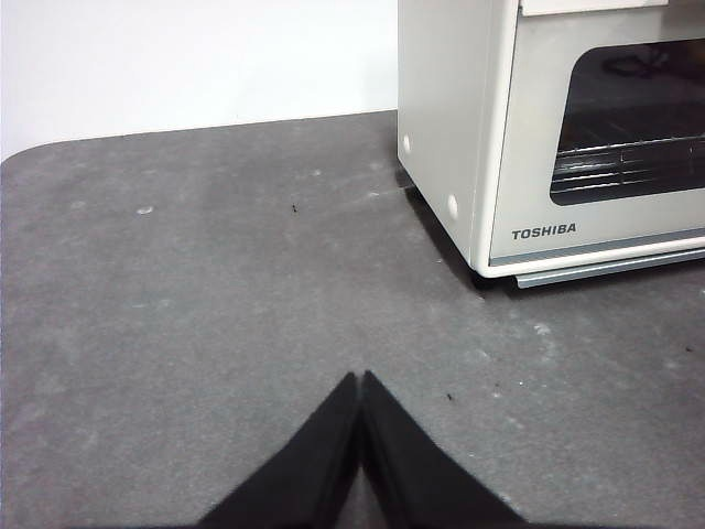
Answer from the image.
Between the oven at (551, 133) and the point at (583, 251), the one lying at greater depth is the point at (583, 251).
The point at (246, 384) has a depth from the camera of 29 centimetres.
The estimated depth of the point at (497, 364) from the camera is 29 centimetres.
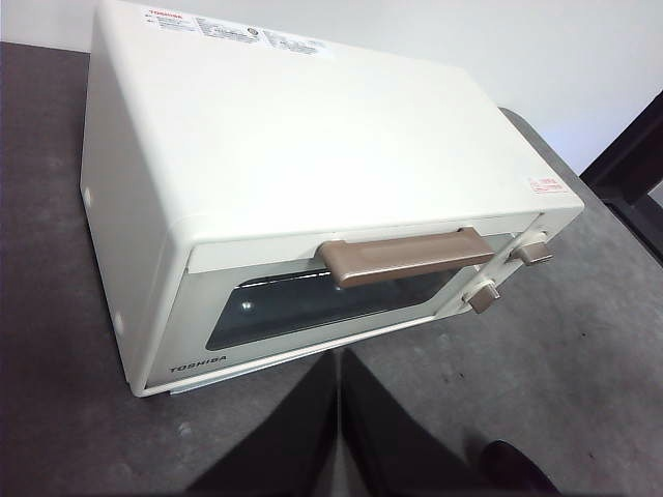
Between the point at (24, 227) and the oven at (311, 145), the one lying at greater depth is the point at (24, 227).
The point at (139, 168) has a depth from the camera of 25 centimetres.
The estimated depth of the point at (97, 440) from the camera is 33 centimetres.
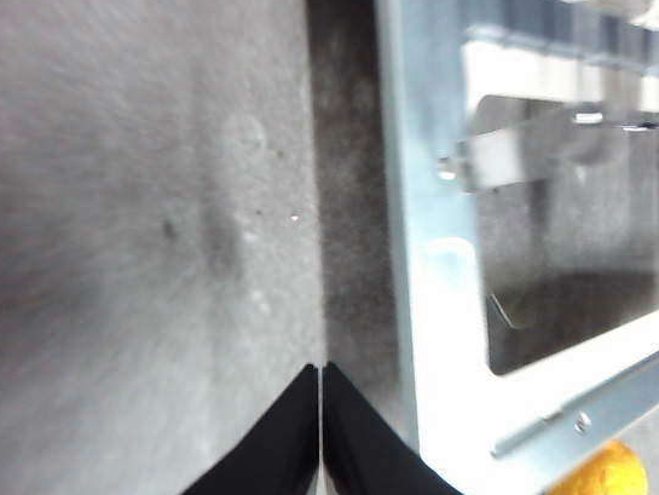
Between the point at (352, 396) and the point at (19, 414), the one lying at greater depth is the point at (19, 414).
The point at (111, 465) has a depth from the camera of 14 centimetres.
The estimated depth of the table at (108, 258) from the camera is 14 centimetres.
